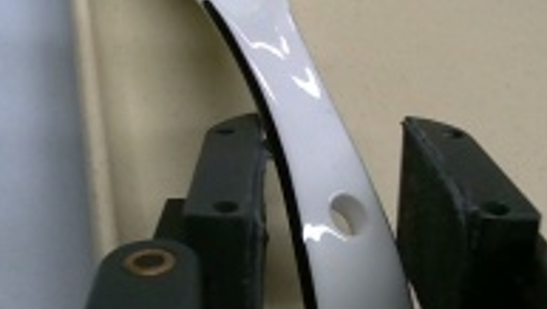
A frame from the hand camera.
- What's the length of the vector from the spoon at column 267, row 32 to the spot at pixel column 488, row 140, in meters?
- 0.067 meters
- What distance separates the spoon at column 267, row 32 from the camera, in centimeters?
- 10.6 centimeters
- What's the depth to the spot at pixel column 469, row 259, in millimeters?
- 74 millimeters
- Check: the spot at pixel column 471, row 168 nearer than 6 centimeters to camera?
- no
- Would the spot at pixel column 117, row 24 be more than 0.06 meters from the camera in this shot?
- yes
